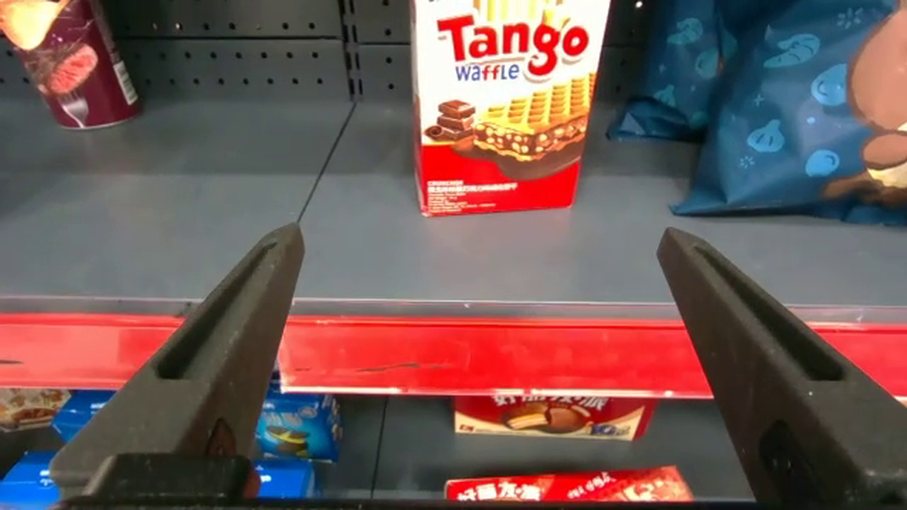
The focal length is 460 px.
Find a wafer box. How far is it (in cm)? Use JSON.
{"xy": [503, 101], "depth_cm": 29.0}
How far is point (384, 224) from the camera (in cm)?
32.2
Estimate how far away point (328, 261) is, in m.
0.293
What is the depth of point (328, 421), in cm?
58.4
